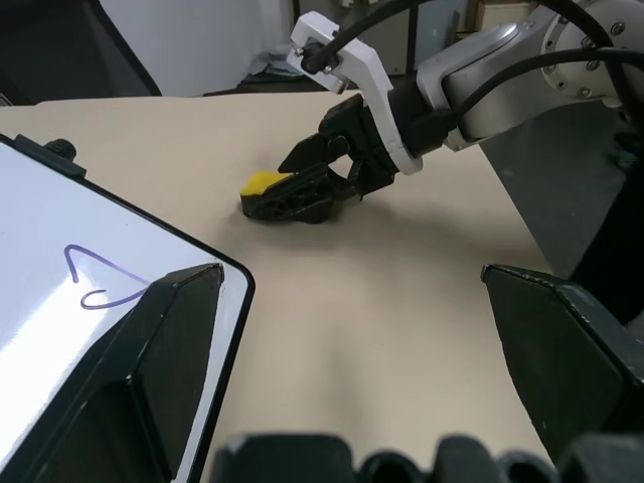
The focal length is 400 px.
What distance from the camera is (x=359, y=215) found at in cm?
31.0

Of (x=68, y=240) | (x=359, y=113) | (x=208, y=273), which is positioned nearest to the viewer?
(x=208, y=273)

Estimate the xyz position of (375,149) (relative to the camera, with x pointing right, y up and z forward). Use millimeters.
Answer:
(36, 61, 260)

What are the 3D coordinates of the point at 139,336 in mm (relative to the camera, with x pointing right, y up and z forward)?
(-29, -15, 64)

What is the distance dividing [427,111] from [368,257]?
0.101 meters

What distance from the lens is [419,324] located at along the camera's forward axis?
8.91 inches

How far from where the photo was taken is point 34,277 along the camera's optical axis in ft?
0.510

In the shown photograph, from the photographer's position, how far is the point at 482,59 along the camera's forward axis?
0.726 ft

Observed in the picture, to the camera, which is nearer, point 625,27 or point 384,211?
point 625,27

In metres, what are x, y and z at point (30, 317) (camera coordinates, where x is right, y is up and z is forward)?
(-0.108, -0.028, 0.145)

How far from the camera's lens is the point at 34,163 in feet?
0.620

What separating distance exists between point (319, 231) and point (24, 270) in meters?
0.184

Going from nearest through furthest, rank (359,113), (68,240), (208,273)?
(208,273)
(68,240)
(359,113)

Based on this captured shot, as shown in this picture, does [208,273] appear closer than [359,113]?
Yes

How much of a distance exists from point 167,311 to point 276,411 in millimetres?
139

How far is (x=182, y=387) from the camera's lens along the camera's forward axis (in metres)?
0.073

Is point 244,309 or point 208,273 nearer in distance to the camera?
point 208,273

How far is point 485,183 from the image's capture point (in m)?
0.340

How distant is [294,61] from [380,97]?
0.185ft

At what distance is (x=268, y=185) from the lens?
0.300 metres

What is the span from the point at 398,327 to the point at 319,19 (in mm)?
184

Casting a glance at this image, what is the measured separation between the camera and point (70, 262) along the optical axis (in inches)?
6.63

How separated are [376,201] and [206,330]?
25.0 cm
